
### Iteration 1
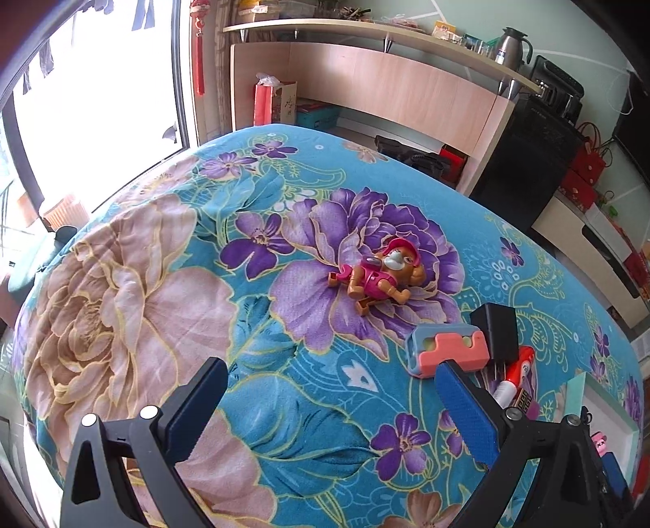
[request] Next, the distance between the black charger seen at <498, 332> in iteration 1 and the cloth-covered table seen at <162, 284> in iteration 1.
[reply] 28.9 centimeters
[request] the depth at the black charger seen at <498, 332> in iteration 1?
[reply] 17.4 centimeters

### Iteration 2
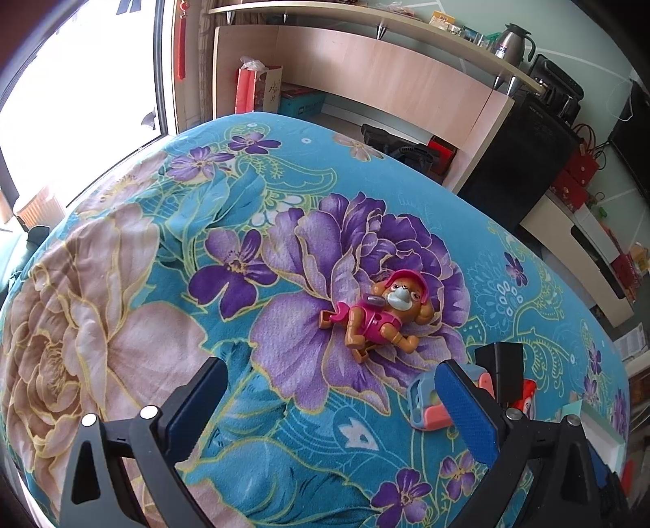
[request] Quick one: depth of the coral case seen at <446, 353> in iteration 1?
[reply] 16.4 centimeters
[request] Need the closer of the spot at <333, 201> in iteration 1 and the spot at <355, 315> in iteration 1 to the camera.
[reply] the spot at <355, 315> in iteration 1

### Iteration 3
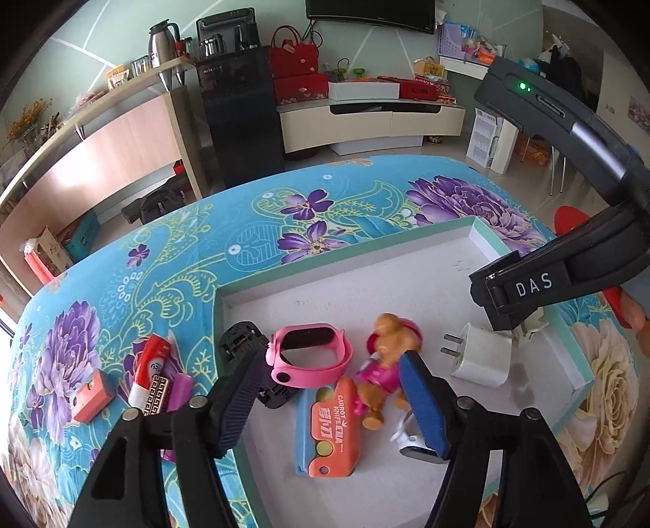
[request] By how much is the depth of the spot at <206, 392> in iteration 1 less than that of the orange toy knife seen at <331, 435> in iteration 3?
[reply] 5.1 centimeters
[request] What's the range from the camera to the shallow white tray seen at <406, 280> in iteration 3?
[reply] 23.2 centimeters
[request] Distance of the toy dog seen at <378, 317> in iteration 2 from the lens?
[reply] 16.0 centimeters
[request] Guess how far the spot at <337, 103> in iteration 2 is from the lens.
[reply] 127.1 centimeters
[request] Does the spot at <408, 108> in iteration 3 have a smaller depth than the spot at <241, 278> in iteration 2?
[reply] no
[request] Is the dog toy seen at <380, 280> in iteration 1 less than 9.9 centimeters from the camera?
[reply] no
